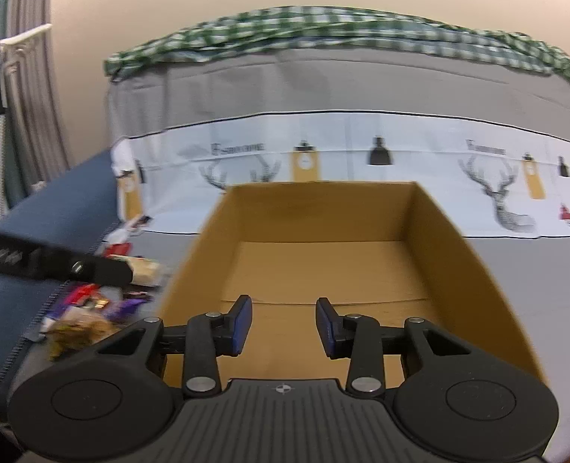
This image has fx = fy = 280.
Question: What is the depth separation between the point at (441,268) and the point at (191,243), the farther of the two? Round it.
Answer: 21 cm

Question: What is the depth separation between the point at (309,331) and the point at (88,65), the farther of the two? Round it.
Answer: 36 cm

Question: What is the depth separation between the point at (152,245) and the point at (172,143), the farther of the two? Round it.
Answer: 10 cm

Question: Measure the straight-line distance from the point at (88,65) to the point at (172,143). Round it.
Answer: 55 cm

Question: What's the camera depth reading for the point at (445,73)? Round it.
Answer: 53 cm

Question: How far is the point at (441,268) from the point at (309,331)? Round it.
Answer: 18 cm

